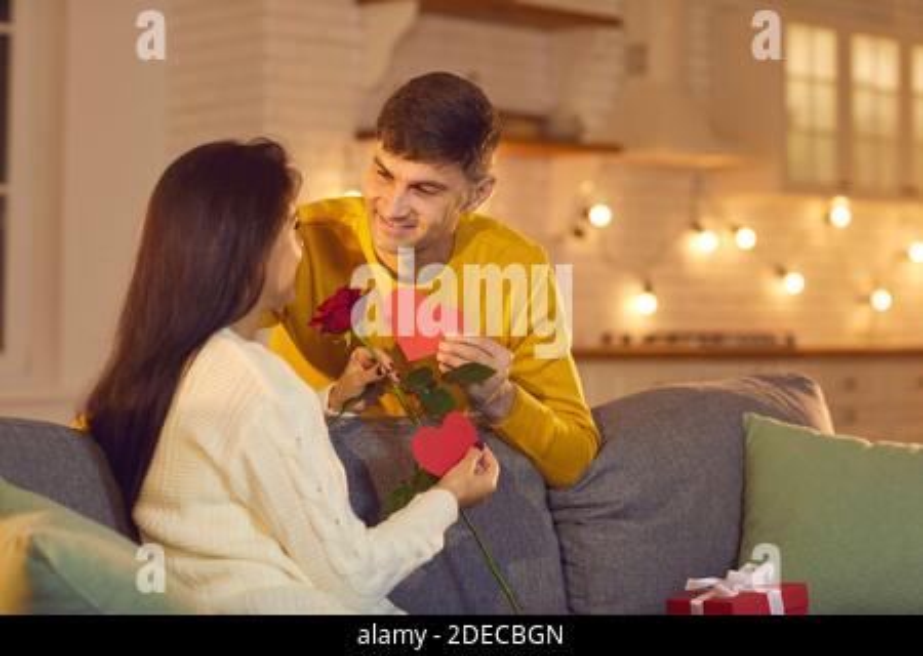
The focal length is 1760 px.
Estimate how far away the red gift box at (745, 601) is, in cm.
260.5
